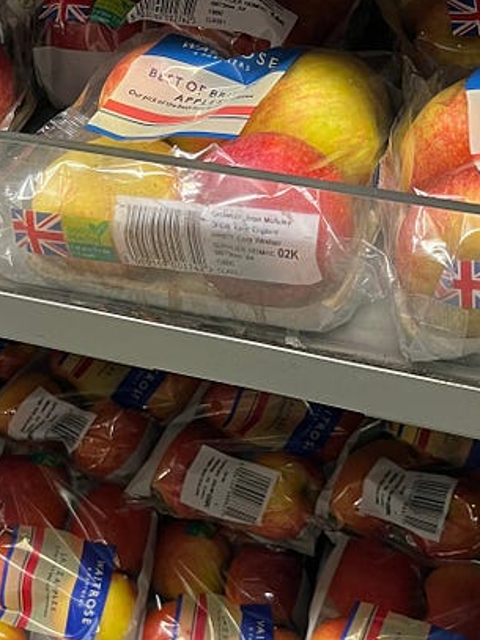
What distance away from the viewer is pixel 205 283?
74 centimetres

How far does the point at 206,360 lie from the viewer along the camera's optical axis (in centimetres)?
76

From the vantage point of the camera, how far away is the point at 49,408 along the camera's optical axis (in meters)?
1.21

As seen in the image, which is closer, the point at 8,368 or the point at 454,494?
the point at 454,494

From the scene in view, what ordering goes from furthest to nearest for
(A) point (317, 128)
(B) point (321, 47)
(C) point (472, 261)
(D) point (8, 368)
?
(D) point (8, 368), (B) point (321, 47), (A) point (317, 128), (C) point (472, 261)

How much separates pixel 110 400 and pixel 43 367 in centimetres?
11

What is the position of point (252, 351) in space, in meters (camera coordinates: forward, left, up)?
(0.73, -0.01, -0.02)

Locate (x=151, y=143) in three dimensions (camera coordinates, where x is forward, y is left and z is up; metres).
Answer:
(0.82, 0.06, 0.12)

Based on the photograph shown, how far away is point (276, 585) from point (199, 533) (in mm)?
101

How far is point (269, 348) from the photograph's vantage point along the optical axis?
73 cm

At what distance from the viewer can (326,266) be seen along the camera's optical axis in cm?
70

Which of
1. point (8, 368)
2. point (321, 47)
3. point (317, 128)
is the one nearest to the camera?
point (317, 128)

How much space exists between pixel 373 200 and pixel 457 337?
4.0 inches

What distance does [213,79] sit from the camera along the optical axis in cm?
86

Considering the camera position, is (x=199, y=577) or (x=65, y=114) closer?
(x=65, y=114)

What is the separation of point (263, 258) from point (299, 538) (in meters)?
0.46

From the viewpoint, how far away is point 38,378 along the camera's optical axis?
1.25 meters

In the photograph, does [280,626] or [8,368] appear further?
[8,368]

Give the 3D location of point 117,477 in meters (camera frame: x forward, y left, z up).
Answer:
(1.18, 0.13, -0.17)

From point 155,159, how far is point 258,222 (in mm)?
75

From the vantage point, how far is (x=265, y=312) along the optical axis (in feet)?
2.40

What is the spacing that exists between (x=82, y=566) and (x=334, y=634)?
282 mm

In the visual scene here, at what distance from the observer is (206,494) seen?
3.61 feet
